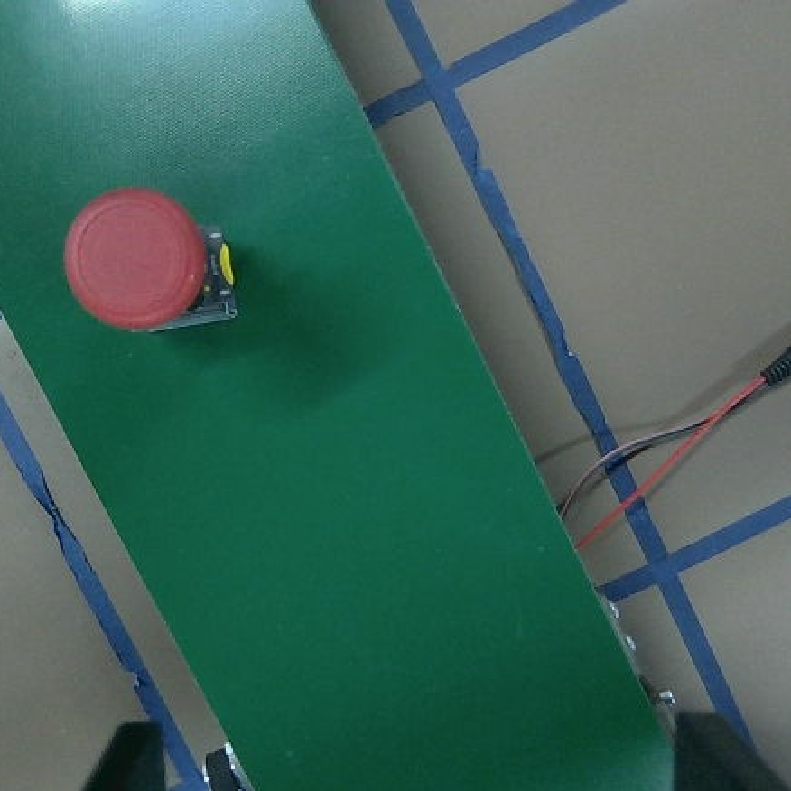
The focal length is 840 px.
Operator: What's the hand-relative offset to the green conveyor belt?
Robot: Left by 2.8 cm; up by 2.8 cm; forward by 15.1 cm.
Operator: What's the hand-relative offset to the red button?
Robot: Left by 6.9 cm; up by 9.8 cm; forward by 7.2 cm.
